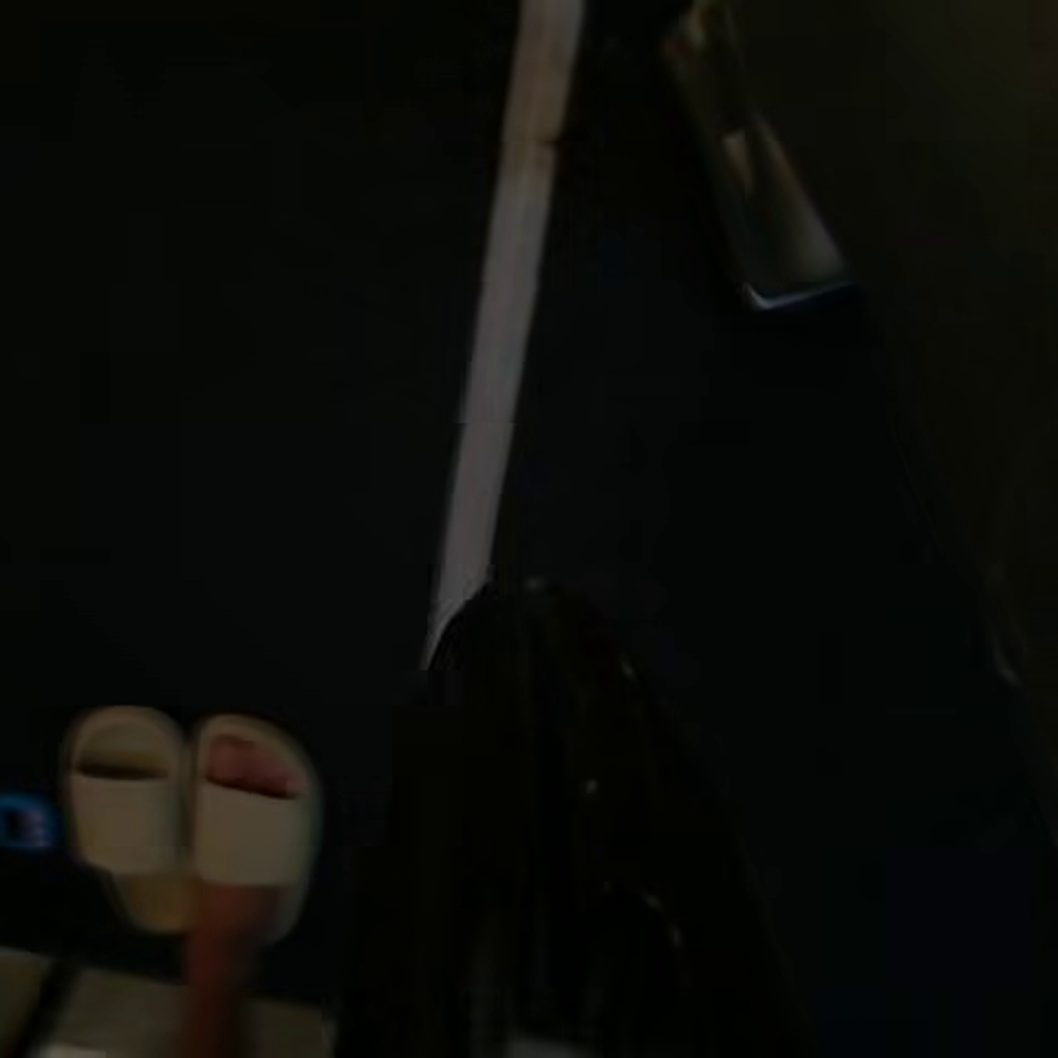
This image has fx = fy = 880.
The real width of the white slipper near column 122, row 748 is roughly 95 mm.
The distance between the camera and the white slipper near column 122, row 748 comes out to 690 mm.
